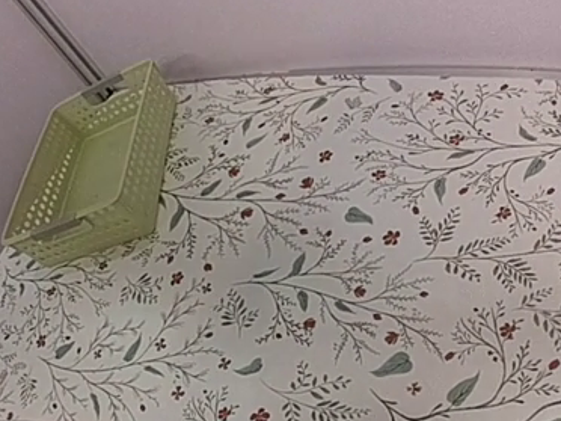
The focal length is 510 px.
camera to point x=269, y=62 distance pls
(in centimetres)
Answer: around 73.3 cm
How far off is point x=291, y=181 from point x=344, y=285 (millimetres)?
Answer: around 155 mm
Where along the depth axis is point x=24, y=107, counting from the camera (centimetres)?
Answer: around 82.3 cm
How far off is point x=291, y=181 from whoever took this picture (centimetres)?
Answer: around 57.0 cm
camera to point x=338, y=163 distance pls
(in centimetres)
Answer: around 55.7 cm
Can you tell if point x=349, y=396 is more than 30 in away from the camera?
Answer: no
